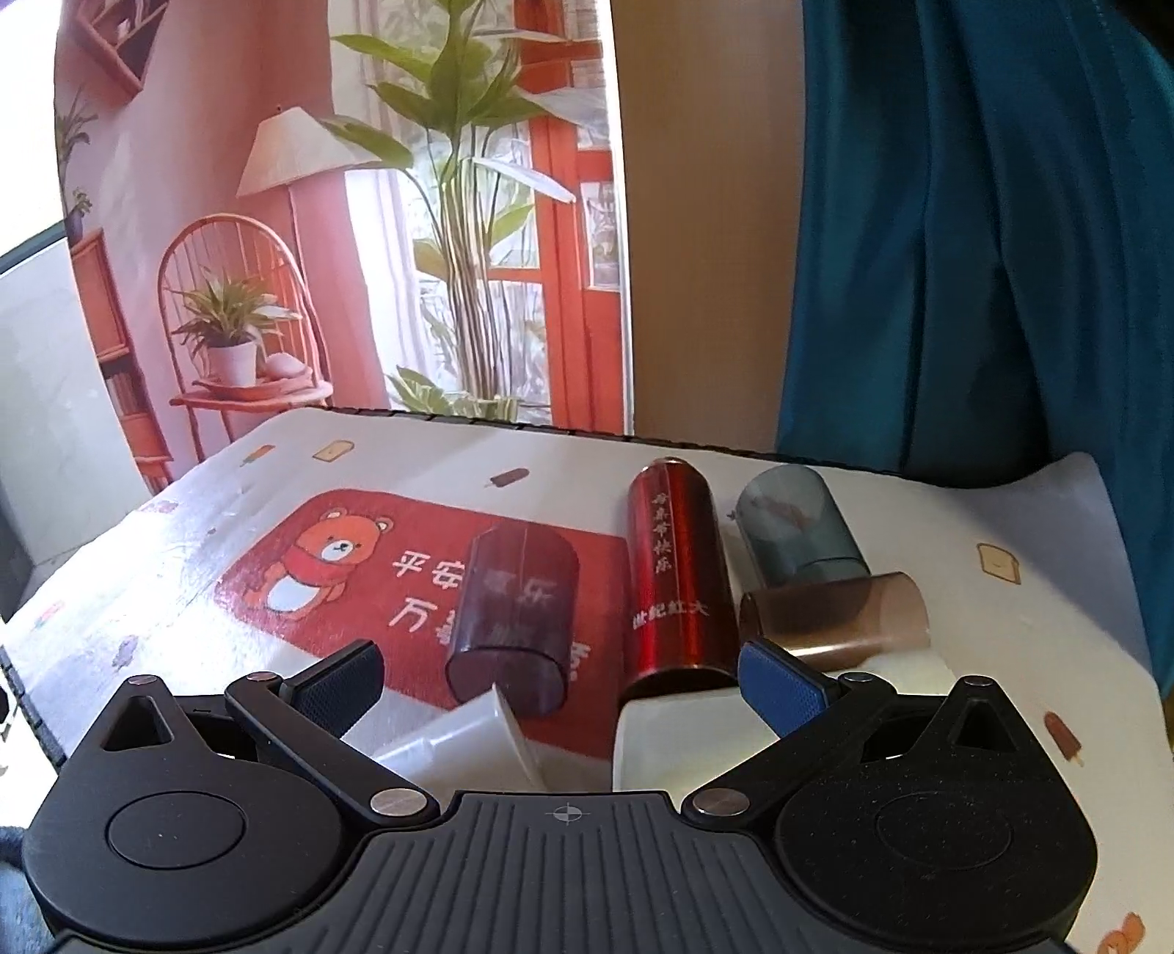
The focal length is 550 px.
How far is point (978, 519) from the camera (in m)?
0.38
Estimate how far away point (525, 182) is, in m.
0.62
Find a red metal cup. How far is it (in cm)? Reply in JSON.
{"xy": [682, 641], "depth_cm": 24.4}
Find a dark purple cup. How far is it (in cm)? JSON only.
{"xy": [515, 614], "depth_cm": 27.3}
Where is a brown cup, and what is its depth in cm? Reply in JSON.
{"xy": [837, 624], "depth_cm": 24.6}
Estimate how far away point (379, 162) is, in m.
0.62
